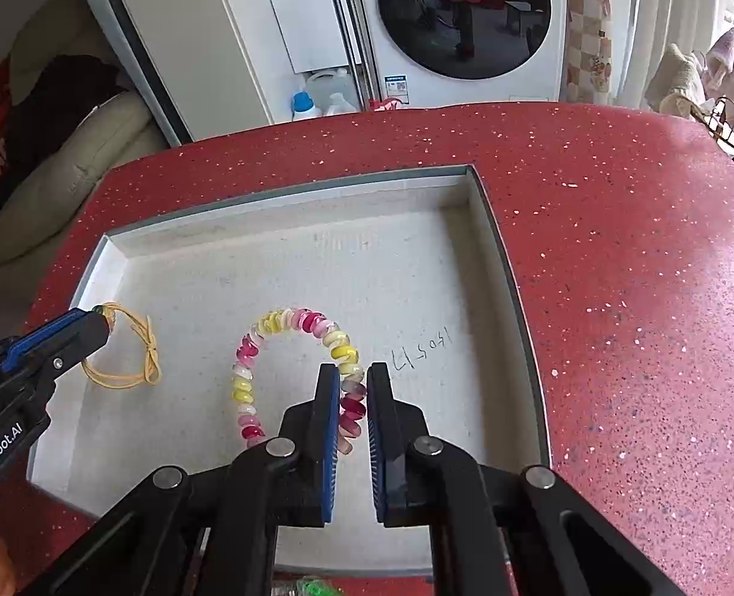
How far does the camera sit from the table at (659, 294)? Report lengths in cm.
18 centimetres.
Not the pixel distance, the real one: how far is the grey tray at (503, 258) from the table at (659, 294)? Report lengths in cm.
12 centimetres.
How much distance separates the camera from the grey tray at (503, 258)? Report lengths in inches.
7 inches.
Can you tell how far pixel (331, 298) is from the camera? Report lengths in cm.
21 centimetres.
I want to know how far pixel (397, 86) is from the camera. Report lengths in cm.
101 centimetres.
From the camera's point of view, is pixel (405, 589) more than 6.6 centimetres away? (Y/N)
Y.
